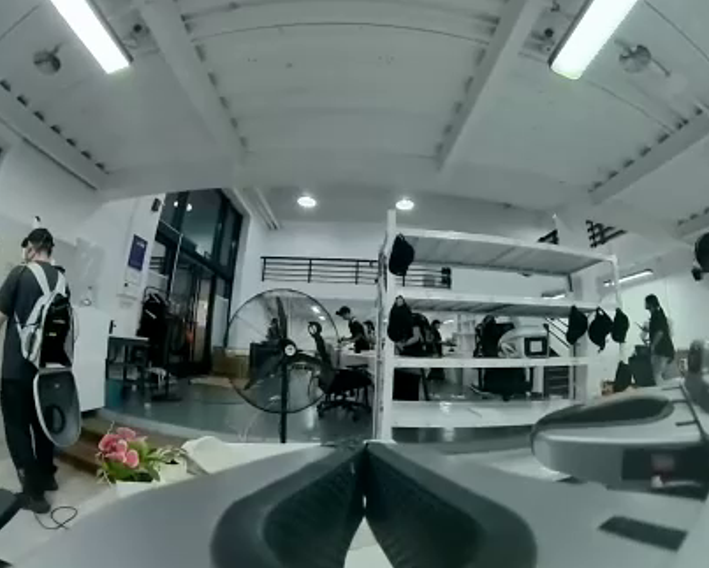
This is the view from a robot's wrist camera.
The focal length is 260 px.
Tell me the distance between the camera and the surface at (x=176, y=208). (in cm) A rough figure will do.
Answer: 451 cm
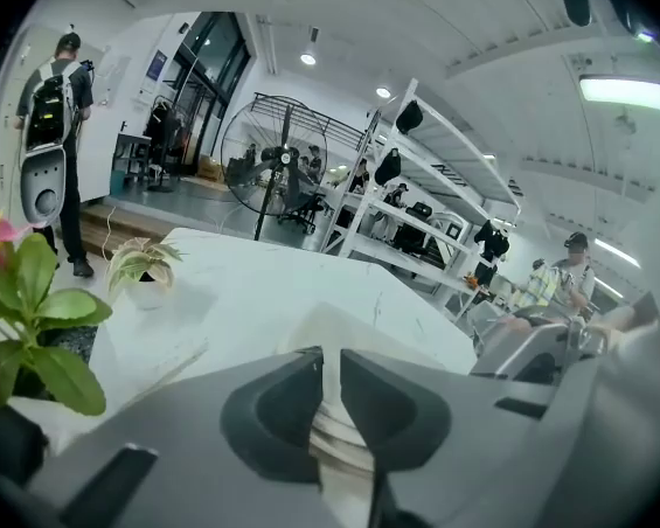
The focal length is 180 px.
Tell me the distance between the camera and the surface at (x=449, y=338). (in cm) A rough figure will do.
Answer: 35 cm
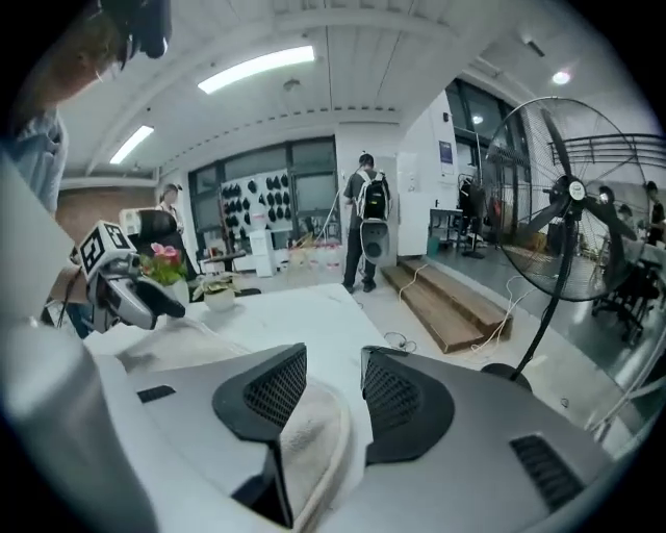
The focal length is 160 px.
Tell me the distance between the camera and the surface at (x=462, y=187). (in cm) A rough figure will do.
Answer: 240 cm
